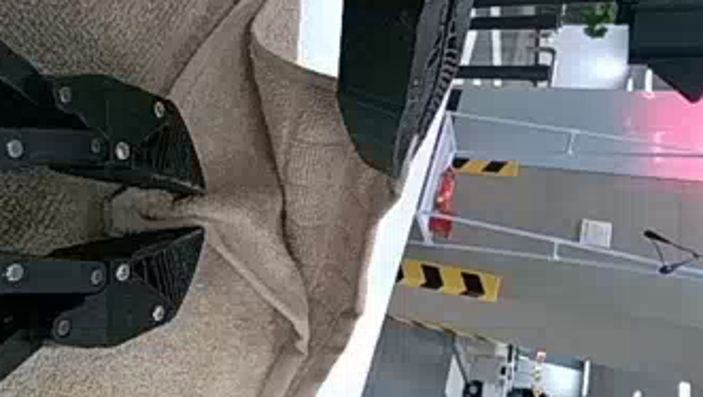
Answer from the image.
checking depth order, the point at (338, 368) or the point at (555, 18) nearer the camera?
point at (338, 368)

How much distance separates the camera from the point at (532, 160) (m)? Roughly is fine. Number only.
2.3

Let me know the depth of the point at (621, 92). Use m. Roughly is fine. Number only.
2.4

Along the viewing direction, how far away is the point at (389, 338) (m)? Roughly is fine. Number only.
3.5

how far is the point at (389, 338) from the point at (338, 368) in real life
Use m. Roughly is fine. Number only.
3.2

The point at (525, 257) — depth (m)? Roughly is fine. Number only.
2.0

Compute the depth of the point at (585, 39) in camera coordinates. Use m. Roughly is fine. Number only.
9.5

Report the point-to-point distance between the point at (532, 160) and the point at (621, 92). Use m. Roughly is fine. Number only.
0.6

